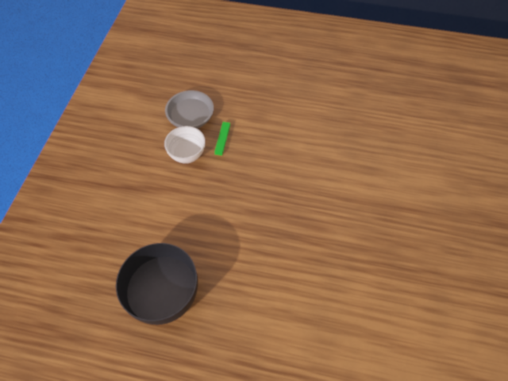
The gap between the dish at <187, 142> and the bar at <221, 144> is 18 mm.
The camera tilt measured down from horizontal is 60 deg.
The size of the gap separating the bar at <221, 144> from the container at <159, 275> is 186 mm.
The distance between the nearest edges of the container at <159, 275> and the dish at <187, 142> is 150 mm.
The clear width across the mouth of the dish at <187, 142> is 60 mm.
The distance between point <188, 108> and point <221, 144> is 104 mm.
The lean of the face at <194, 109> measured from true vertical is 90 deg.
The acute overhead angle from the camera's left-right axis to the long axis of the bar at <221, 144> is 80 deg.
